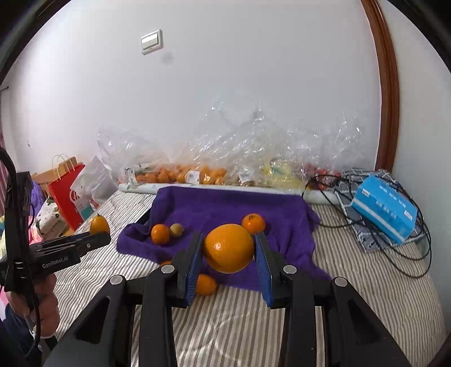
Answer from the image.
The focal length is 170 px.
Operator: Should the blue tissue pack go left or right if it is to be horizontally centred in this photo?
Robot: Left
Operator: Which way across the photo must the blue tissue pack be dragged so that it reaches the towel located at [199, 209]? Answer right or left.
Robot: Left
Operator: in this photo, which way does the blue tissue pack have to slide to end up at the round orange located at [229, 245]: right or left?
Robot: Left
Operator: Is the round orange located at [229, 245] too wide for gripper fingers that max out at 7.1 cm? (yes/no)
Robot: No
